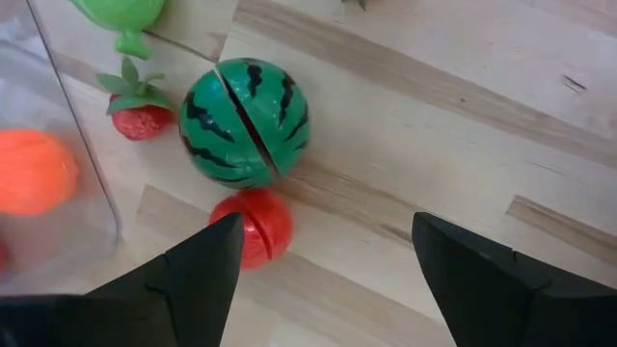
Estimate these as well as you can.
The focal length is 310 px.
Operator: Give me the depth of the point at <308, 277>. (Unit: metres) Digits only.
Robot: 0.197
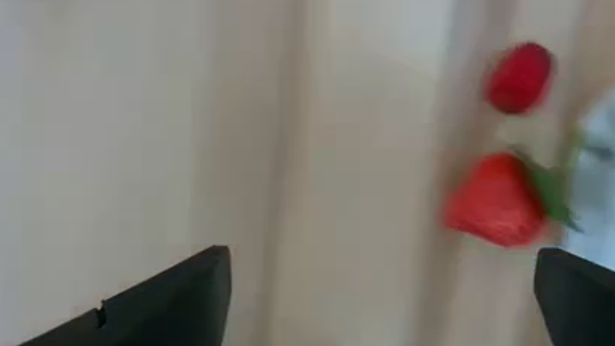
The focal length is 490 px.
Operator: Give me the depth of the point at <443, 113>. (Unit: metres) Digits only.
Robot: 0.177
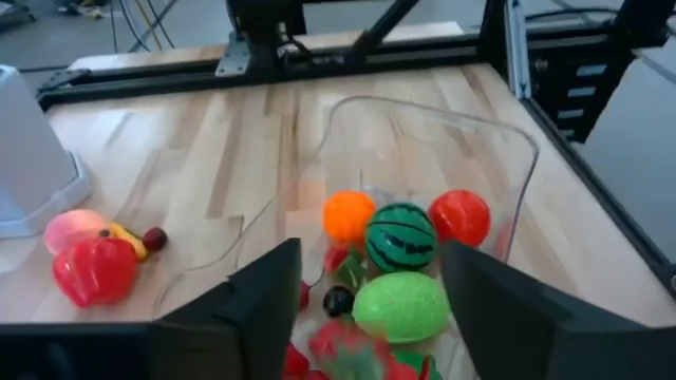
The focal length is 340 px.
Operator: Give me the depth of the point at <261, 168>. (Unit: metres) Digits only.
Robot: 0.417
